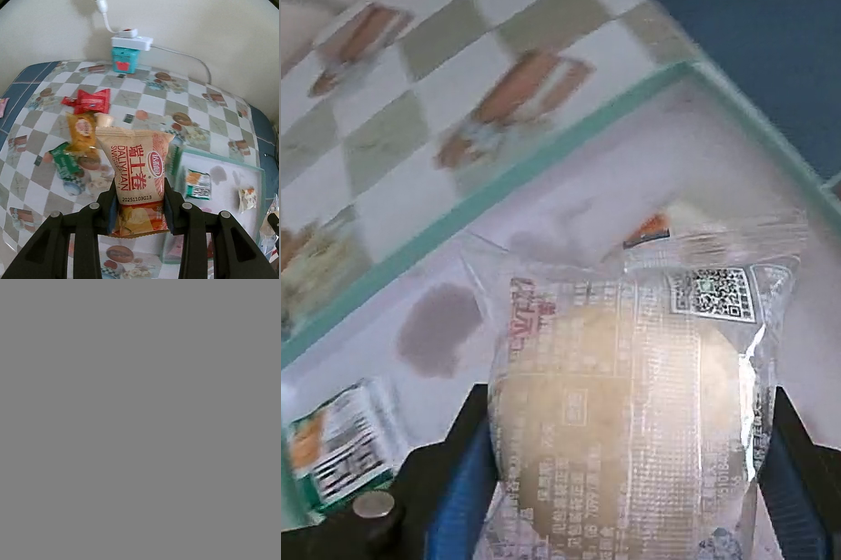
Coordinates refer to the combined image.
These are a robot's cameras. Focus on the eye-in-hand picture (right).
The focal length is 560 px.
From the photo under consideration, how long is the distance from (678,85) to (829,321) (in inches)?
5.19

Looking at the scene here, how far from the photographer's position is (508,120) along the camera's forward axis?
1.012 feet

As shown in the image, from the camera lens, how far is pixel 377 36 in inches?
15.46

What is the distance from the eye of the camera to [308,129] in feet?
1.27

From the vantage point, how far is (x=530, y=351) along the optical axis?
10.6 centimetres

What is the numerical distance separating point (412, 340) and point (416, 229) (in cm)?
6.5

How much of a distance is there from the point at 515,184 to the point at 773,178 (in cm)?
12.0

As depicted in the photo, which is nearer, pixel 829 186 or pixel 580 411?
pixel 580 411

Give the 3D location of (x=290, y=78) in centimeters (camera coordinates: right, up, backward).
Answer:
(-23.6, 16.7, -41.8)

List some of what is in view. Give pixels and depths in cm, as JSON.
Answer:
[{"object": "round pale bun", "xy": [636, 419], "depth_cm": 9.5}]

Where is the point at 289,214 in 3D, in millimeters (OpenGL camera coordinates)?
(-192, 43, -358)

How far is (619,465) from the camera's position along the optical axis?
93 mm

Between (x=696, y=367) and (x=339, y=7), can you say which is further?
(x=339, y=7)

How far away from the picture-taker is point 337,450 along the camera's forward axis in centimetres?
24.2

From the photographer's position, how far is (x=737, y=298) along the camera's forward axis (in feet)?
0.36

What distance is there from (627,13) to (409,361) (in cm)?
23.2

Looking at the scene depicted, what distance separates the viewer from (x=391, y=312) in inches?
11.43

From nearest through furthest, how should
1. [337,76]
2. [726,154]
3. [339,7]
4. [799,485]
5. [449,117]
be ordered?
[799,485], [726,154], [449,117], [337,76], [339,7]
